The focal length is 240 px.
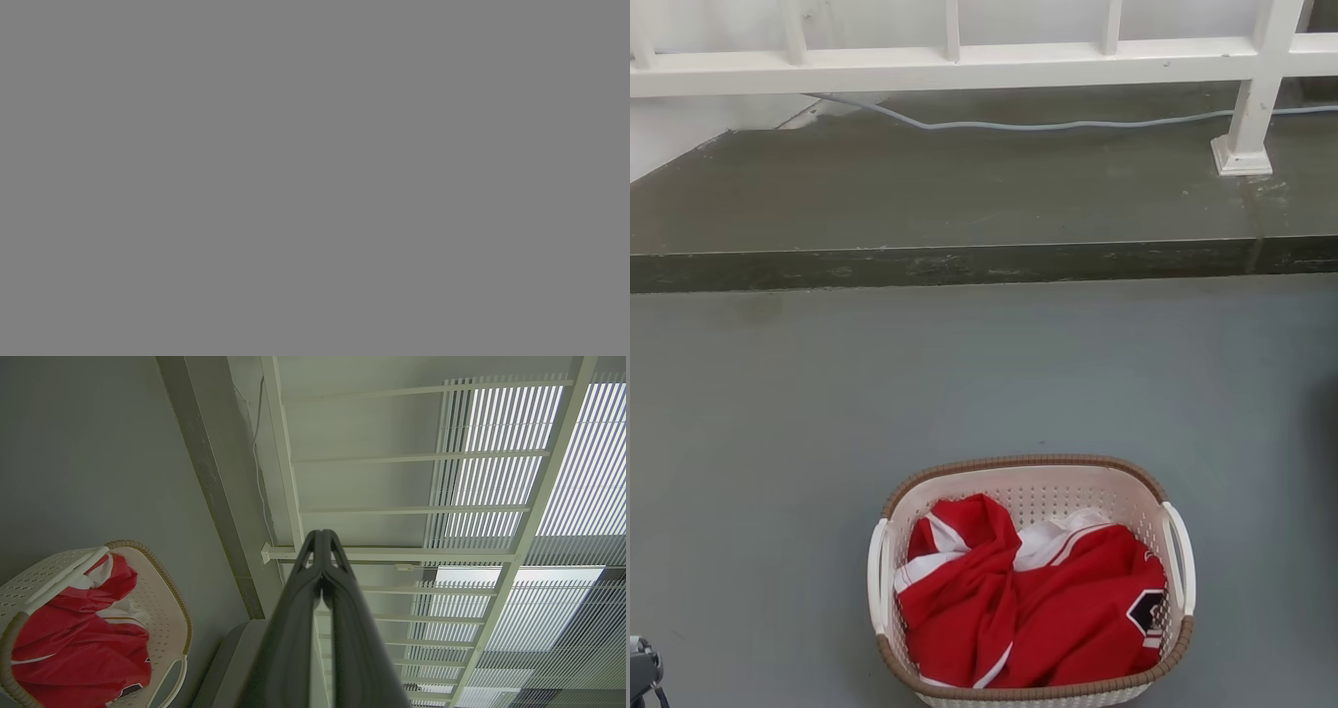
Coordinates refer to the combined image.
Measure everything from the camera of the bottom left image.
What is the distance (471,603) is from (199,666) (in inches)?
44.36

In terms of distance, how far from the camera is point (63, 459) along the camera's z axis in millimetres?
370

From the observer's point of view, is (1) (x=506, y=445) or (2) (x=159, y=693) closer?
(2) (x=159, y=693)

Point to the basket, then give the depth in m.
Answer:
(161, 610), 0.465 m

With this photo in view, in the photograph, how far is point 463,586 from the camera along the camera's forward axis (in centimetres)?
102.7

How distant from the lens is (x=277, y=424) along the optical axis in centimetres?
72.9

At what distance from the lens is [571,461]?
0.794 meters

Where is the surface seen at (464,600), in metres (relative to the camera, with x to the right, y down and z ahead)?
(0.688, 0.346, 1.046)

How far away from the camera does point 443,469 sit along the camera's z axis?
80.2 cm

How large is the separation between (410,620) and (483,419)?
88.6 cm

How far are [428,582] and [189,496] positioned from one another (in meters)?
1.016

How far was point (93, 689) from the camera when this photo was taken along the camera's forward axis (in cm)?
33.2

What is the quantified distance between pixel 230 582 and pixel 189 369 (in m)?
0.683

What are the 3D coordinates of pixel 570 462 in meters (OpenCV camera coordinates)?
(0.934, -0.217, 0.799)

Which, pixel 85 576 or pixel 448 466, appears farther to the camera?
pixel 448 466

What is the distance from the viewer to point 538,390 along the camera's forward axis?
26.46 inches

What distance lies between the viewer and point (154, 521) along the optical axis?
0.554 metres

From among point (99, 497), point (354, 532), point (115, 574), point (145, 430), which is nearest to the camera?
point (115, 574)
